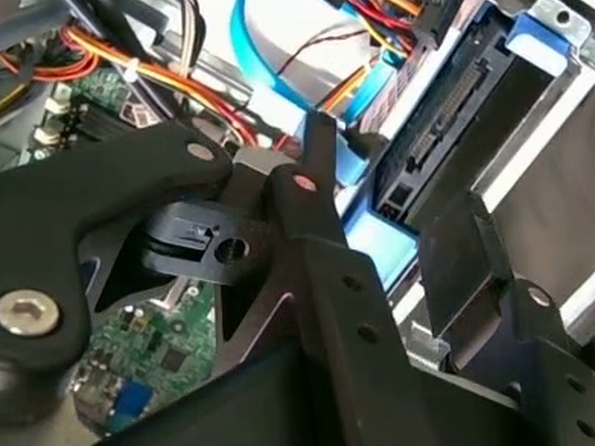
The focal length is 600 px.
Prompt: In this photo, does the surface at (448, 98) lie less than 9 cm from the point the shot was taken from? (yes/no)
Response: No

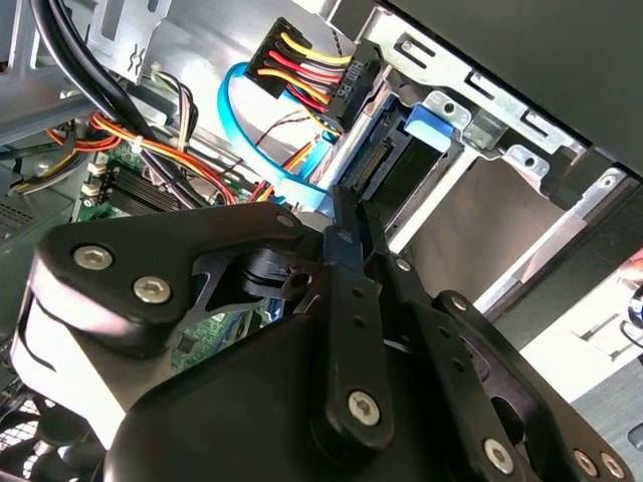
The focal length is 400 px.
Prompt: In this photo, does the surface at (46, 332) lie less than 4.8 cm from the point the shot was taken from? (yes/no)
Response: No

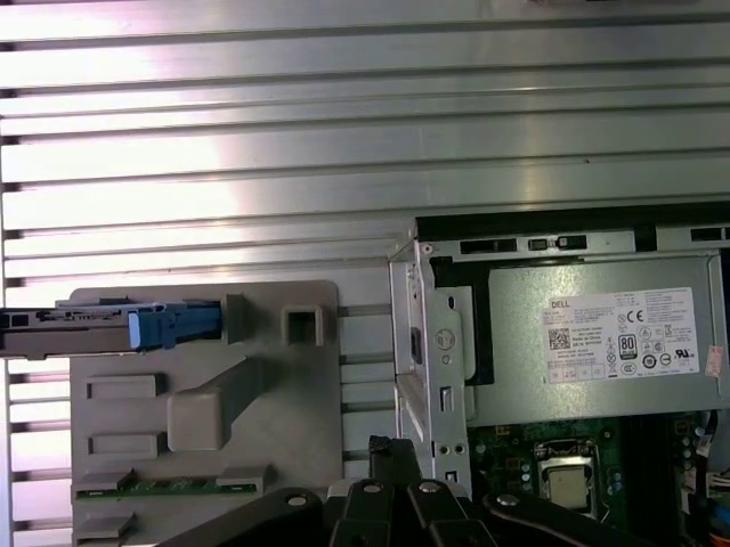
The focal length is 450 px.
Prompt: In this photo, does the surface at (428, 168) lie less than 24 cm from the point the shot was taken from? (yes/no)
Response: No

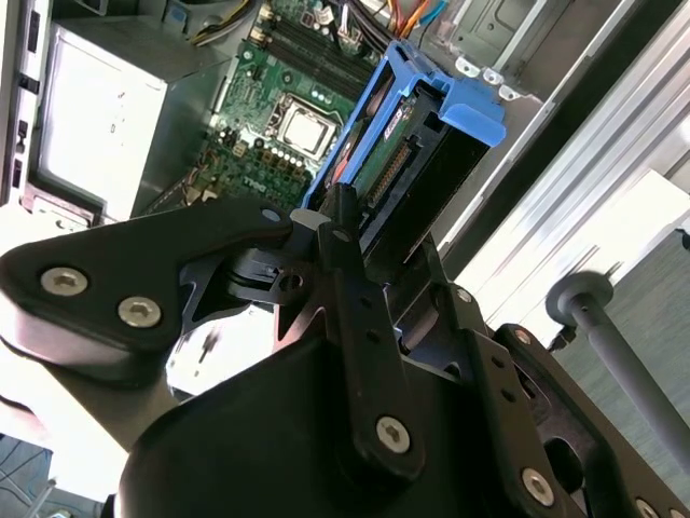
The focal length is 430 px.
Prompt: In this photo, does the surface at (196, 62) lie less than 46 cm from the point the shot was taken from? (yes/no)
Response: Yes

